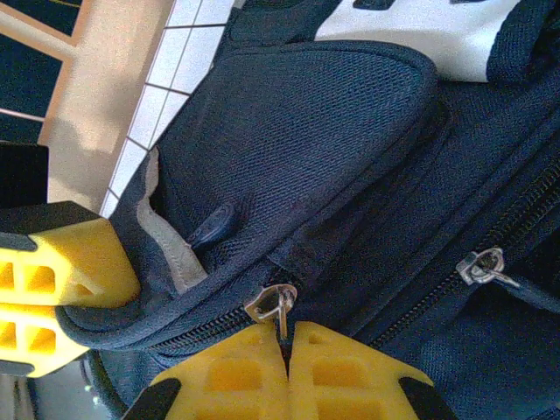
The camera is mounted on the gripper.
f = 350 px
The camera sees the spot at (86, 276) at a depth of 12.1 cm.
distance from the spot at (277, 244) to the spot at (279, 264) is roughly 0.6 cm
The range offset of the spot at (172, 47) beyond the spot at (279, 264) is 45.6 cm.
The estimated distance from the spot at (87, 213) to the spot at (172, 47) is 49.2 cm.
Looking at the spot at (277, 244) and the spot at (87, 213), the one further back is the spot at (87, 213).
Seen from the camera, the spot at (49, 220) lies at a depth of 13.3 cm.
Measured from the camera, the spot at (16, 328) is 12.6 cm away.
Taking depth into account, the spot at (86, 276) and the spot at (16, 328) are 3.5 cm apart.
